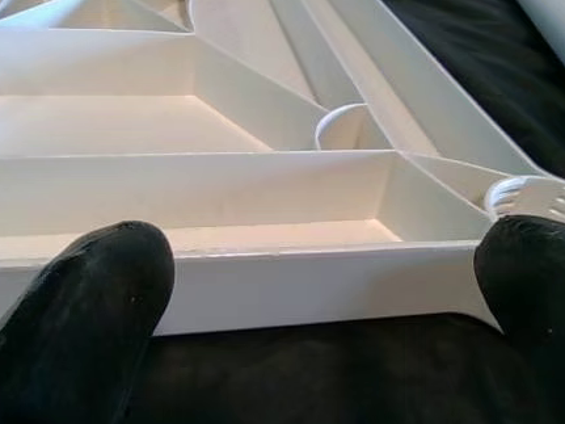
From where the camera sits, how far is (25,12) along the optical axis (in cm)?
25.3

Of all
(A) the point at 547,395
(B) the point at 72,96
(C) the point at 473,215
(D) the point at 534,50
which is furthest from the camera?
(D) the point at 534,50

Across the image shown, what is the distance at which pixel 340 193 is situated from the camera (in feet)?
0.62

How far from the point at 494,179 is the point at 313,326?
77mm

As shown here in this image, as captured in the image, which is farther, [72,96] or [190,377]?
[72,96]

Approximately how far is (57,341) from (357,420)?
118 millimetres

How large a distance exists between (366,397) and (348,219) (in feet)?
0.21

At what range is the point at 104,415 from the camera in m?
0.07

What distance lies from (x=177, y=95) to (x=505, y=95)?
19.8 centimetres

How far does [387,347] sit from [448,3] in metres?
0.36

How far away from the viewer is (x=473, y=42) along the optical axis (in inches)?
15.60

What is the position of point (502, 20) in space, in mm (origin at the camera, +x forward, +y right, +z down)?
(434, 180, -156)

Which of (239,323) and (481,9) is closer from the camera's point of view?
(239,323)

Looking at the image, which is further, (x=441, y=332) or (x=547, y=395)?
(x=441, y=332)

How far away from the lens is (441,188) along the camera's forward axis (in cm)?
17.2

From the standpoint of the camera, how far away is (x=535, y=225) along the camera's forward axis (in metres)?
0.09

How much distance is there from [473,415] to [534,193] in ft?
0.24

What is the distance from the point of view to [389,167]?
0.614 ft

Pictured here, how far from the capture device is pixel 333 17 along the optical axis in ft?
1.18

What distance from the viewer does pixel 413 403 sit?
163 millimetres

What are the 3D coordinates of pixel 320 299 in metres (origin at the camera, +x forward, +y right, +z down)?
(0.157, 0.011, 0.026)

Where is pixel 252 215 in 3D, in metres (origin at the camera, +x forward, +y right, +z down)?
(0.189, -0.011, 0.001)

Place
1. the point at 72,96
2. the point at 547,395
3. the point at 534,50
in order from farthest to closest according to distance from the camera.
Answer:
the point at 534,50, the point at 72,96, the point at 547,395
